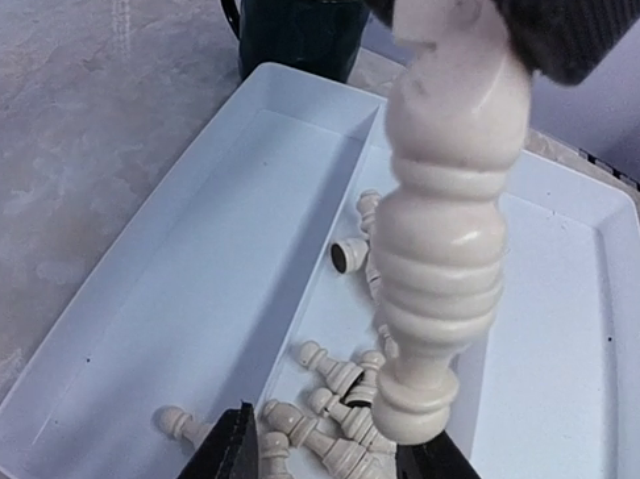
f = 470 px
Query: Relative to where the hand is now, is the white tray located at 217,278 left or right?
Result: left
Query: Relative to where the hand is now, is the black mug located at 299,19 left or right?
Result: left
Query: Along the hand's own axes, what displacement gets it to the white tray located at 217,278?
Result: 49 mm left, then 43 mm down, then 115 mm forward
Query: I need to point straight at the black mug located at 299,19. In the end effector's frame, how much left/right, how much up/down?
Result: 13 mm left, then 66 mm up
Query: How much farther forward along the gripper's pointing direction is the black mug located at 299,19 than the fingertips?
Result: around 228 mm
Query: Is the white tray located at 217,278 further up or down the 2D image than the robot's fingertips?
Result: up
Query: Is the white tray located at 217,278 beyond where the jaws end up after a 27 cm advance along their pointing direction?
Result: no
